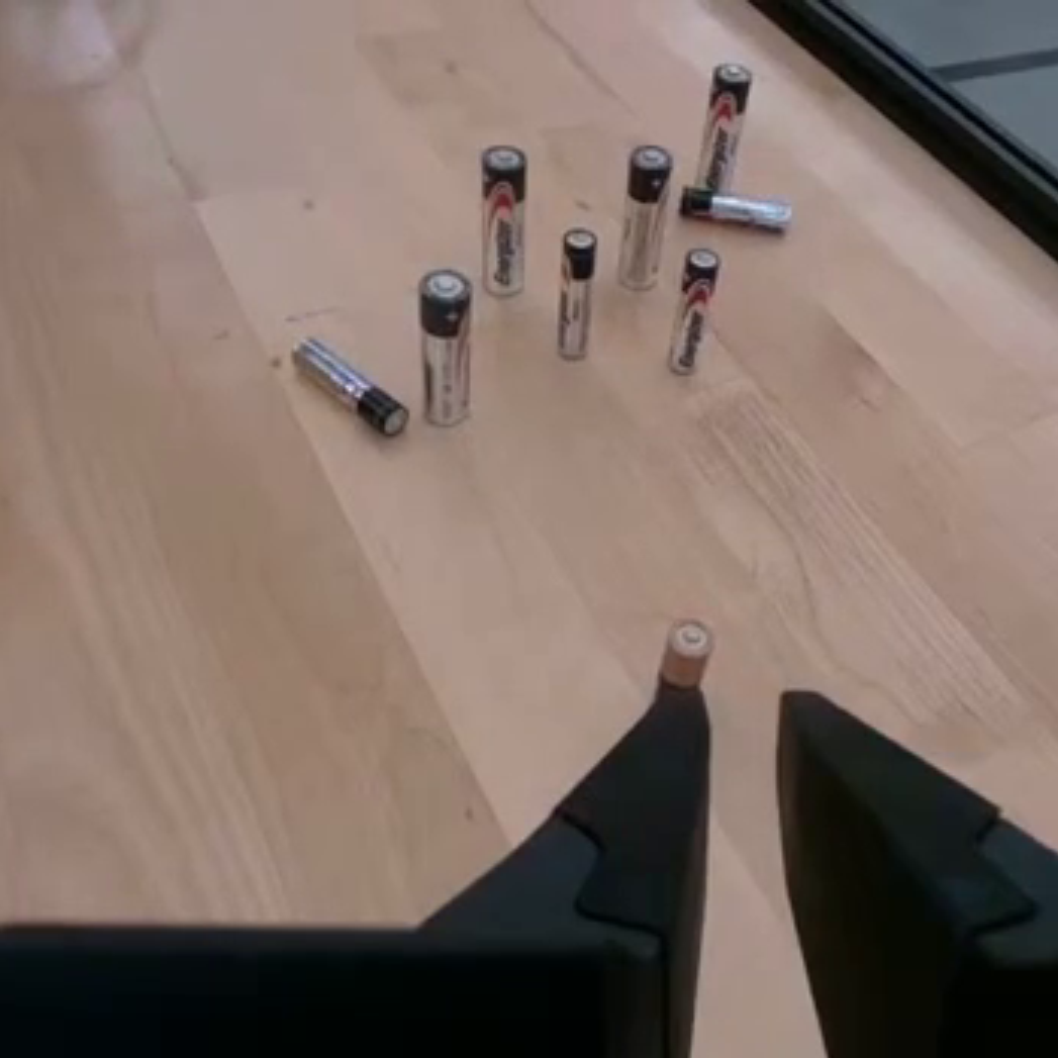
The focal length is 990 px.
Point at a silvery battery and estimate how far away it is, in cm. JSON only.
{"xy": [729, 92], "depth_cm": 35.9}
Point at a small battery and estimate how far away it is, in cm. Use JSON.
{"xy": [447, 289], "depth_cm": 26.5}
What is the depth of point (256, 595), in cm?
25.5
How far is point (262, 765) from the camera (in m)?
0.227
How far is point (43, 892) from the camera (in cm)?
20.4
